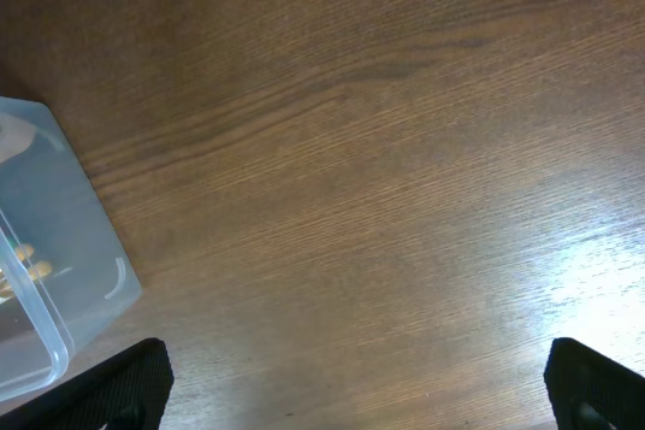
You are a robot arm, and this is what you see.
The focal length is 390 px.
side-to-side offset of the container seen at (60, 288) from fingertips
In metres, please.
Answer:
0.179 m left
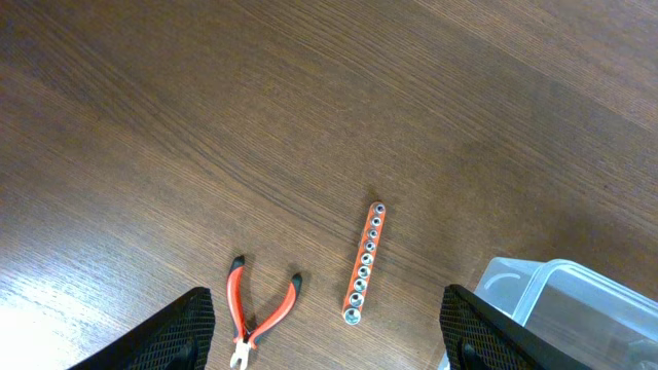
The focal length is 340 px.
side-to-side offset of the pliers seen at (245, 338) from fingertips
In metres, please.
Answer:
0.082 m left
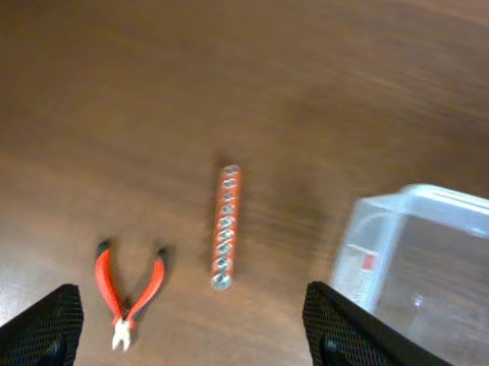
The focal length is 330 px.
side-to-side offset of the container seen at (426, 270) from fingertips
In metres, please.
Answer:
0.229 m right
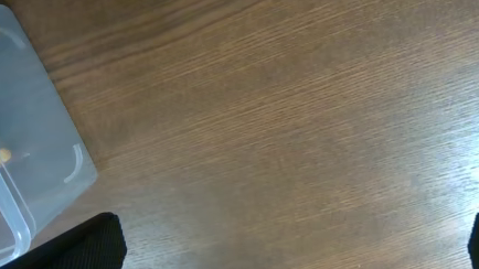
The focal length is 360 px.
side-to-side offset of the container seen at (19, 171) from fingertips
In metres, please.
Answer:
0.181 m left
